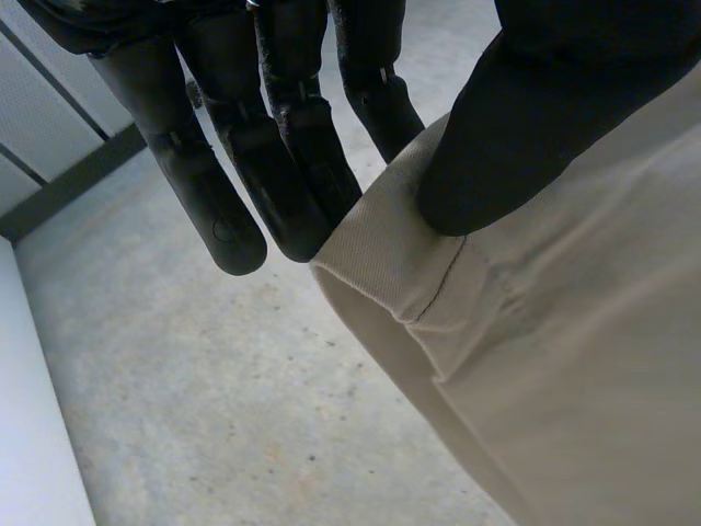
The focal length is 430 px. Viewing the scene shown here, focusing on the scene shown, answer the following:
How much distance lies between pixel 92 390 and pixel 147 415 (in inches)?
5.94

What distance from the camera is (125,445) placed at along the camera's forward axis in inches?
27.21

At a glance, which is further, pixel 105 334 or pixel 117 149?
pixel 117 149

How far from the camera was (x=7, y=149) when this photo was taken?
3.258ft

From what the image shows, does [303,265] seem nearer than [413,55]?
Yes

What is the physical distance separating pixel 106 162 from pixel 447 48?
3.092 feet

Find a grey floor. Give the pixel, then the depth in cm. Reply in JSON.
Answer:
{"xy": [220, 416], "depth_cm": 66.7}

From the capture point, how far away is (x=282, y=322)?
0.73 m

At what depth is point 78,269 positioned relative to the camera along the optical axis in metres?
1.00

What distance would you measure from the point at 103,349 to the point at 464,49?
1.04 meters

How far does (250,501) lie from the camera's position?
57.8cm

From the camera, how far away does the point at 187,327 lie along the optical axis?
796 mm

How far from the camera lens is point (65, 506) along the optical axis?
2.019ft

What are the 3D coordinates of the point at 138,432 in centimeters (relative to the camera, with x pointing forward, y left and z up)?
(69.7, 34.8, -27.1)

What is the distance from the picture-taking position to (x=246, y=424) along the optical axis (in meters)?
0.65

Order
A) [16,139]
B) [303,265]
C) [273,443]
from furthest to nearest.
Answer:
[16,139] → [303,265] → [273,443]

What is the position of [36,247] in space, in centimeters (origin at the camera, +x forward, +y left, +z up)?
(111.5, 82.4, 5.1)

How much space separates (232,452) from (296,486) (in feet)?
0.39
